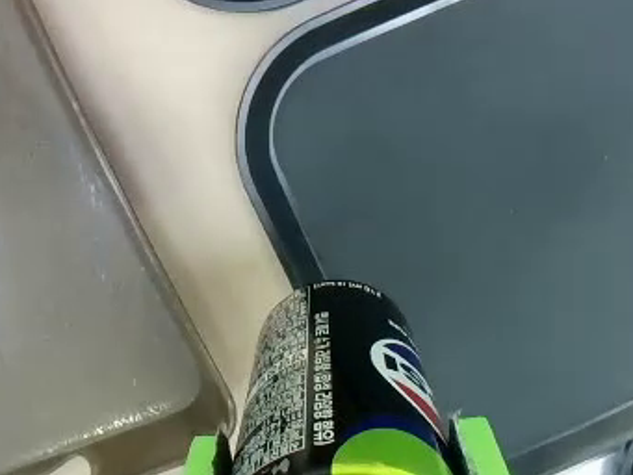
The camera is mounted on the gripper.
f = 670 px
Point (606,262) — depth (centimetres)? 32.2 centimetres
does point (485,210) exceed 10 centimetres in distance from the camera yep
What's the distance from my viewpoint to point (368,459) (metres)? 0.116 metres
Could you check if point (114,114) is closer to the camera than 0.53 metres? yep
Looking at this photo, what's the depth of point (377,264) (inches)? 12.7 inches
